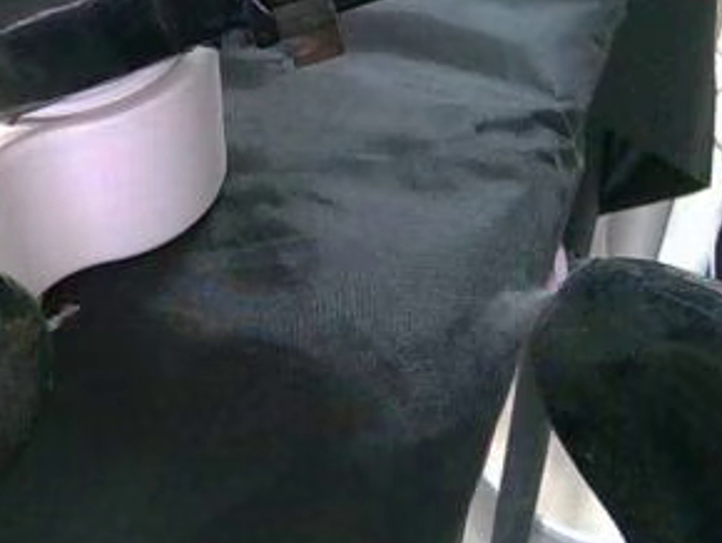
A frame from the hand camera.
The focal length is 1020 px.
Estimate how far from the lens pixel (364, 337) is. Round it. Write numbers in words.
nineteen centimetres
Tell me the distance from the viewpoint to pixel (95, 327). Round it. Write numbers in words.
nineteen centimetres
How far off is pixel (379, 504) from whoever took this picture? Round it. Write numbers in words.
sixteen centimetres
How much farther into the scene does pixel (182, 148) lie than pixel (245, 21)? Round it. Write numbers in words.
five centimetres
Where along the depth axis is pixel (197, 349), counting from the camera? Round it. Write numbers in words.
nineteen centimetres
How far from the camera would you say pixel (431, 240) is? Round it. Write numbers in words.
twenty-one centimetres
